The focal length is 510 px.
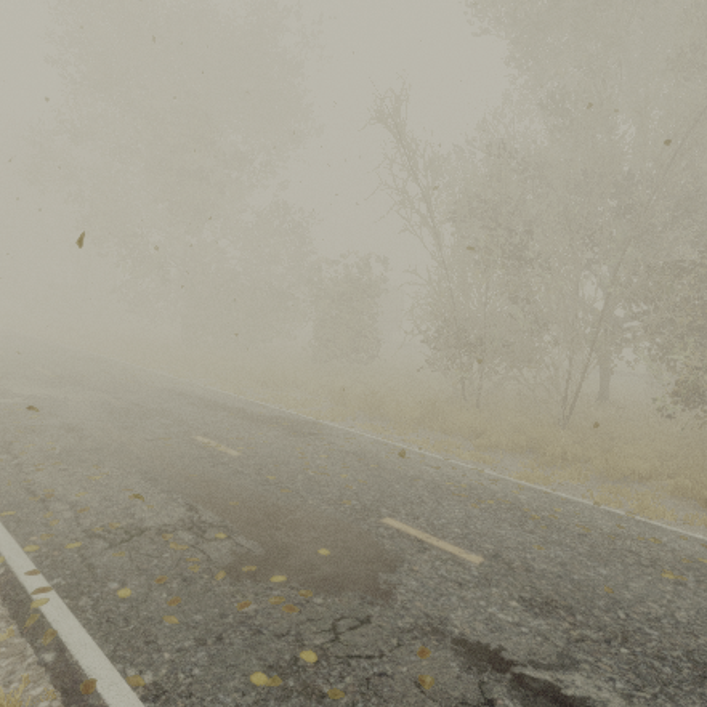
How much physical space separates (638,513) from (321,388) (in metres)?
12.0

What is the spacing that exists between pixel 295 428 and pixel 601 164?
473 inches

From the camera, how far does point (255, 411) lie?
44.2 feet

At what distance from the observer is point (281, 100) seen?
90.5 feet

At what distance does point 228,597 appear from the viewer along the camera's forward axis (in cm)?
490

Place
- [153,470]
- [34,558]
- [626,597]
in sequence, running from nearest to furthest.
[626,597], [34,558], [153,470]

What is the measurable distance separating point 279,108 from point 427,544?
26467 mm

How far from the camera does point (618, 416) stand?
16871 millimetres

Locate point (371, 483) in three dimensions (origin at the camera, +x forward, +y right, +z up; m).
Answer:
(8.24, 0.32, -2.11)

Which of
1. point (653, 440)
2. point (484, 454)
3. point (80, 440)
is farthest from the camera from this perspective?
point (653, 440)

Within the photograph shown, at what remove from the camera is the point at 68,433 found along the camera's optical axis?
10012 mm

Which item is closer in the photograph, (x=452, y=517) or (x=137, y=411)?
(x=452, y=517)

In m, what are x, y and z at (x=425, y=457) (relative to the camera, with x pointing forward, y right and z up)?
(10.32, 1.51, -2.14)

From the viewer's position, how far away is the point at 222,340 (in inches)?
1222

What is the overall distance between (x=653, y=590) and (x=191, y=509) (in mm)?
5609

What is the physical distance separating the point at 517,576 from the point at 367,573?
1638 millimetres

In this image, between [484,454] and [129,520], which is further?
[484,454]

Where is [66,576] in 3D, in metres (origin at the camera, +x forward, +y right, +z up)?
(5.23, -2.79, -2.20)

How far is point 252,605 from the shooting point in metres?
4.78

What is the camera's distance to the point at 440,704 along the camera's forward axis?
142 inches

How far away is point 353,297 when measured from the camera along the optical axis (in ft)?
76.7

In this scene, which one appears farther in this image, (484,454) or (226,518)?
(484,454)
